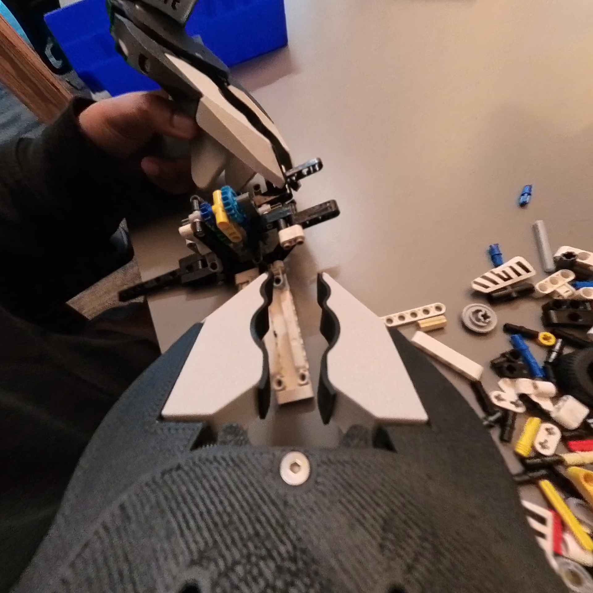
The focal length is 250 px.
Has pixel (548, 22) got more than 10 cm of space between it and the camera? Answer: Yes
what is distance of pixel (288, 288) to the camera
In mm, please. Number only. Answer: 178
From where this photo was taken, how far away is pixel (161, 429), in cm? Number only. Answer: 6.0
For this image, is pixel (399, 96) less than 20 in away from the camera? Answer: Yes
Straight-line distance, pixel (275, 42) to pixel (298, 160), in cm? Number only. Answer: 24.1
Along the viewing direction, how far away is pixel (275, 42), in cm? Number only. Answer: 35.0
